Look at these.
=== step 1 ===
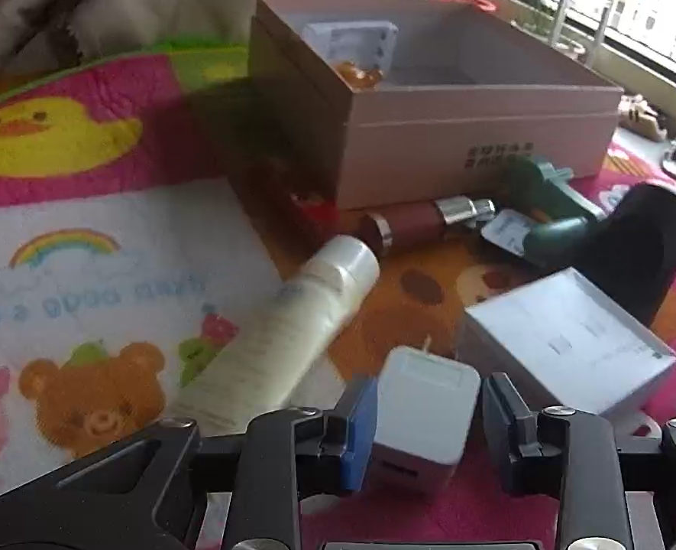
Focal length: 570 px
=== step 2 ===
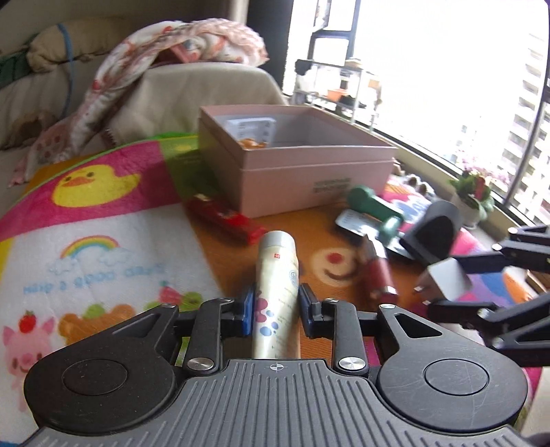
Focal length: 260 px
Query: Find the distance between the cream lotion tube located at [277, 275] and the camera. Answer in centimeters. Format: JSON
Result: {"answer_cm": 13.4}
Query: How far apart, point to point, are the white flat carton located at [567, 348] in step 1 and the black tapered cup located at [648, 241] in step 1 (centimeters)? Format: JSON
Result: {"answer_cm": 9.6}
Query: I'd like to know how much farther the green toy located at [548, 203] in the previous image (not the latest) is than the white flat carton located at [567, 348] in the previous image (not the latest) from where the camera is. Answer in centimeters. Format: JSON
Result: {"answer_cm": 11.1}
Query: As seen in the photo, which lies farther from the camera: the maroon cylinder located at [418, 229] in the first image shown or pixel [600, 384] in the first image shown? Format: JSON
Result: {"answer": "maroon cylinder located at [418, 229] in the first image shown"}
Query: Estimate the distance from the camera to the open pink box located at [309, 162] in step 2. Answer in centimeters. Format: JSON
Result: {"answer_cm": 23.3}
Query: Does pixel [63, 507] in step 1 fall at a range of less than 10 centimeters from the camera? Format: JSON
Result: {"answer": true}
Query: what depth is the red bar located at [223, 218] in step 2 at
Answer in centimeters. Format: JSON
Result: {"answer_cm": 21.7}
